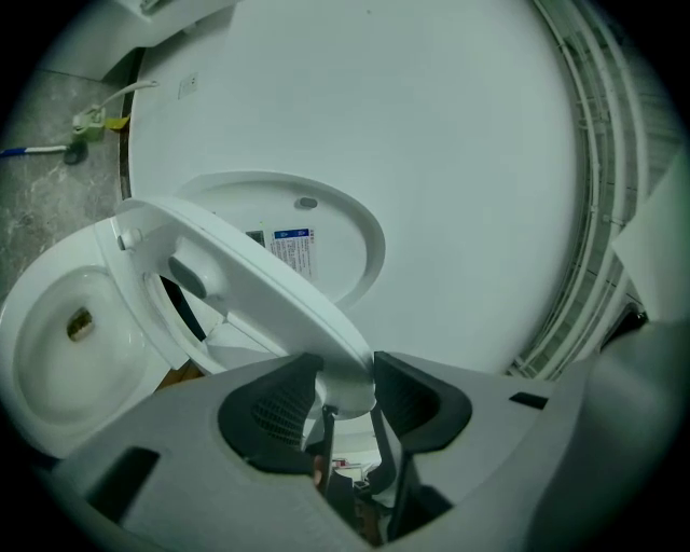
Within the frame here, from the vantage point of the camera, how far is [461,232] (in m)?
0.472

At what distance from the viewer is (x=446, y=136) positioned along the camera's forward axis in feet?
1.102

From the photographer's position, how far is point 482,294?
61.8 centimetres

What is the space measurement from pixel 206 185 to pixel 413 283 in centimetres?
61.2

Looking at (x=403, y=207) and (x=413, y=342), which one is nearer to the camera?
(x=403, y=207)

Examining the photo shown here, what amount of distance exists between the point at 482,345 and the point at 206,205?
140.8 cm

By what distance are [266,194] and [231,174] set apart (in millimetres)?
86

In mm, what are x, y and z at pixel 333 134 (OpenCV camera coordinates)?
(-28, -343, 326)

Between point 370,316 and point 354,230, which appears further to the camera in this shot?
point 370,316

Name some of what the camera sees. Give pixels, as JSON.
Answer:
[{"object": "toilet seat", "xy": [254, 271]}, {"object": "bowl", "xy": [58, 355]}]

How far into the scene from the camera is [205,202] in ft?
0.862

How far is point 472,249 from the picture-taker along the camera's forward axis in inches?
20.05

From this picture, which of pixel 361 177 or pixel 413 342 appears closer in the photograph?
pixel 361 177

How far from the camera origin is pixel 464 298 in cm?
60.1

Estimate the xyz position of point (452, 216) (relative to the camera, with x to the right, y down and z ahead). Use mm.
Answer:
(337, -183, 443)

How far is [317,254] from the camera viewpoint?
0.400m

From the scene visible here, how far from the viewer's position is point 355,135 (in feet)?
1.094

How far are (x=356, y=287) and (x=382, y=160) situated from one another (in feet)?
1.166
